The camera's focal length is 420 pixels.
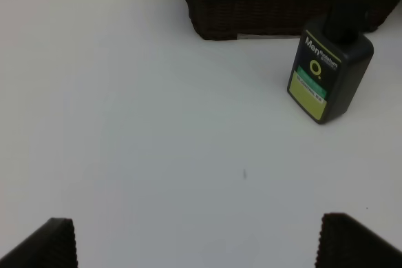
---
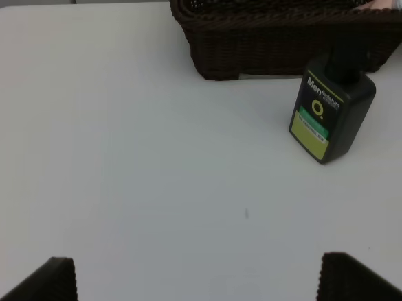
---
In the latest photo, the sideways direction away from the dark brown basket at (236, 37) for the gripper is left.
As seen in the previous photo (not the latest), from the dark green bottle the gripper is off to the left.
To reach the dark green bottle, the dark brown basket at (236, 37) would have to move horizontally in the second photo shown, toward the right.
